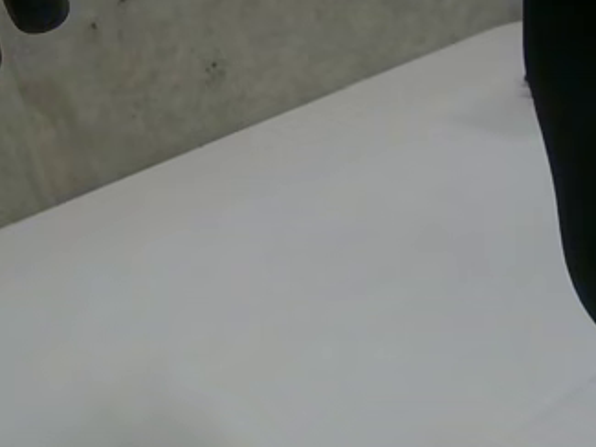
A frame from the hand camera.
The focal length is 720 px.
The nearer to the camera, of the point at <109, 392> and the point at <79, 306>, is the point at <109, 392>.
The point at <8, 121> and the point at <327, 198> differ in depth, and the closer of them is the point at <327, 198>.
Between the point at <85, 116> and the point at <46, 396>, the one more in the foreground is the point at <46, 396>.
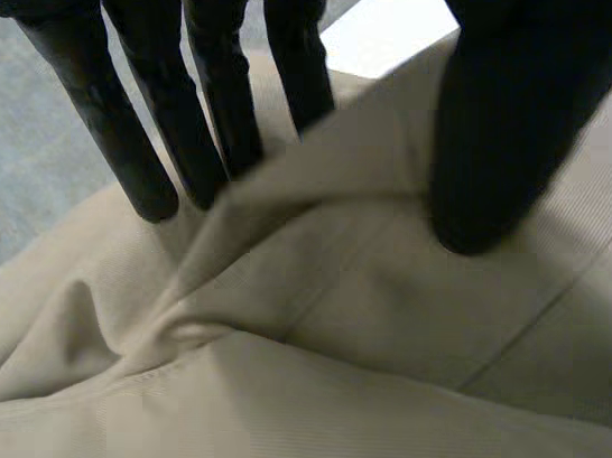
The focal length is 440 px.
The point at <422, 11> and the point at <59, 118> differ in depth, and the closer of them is the point at <422, 11>.
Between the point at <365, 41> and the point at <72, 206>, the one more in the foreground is the point at <365, 41>.
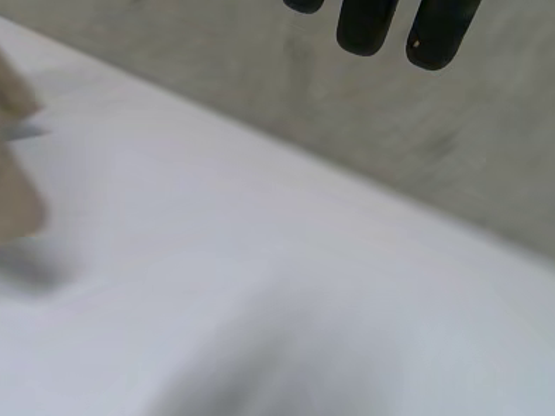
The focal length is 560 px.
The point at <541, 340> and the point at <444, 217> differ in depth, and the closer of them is the point at <541, 340>.
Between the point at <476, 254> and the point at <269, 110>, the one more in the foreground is the point at <476, 254>.
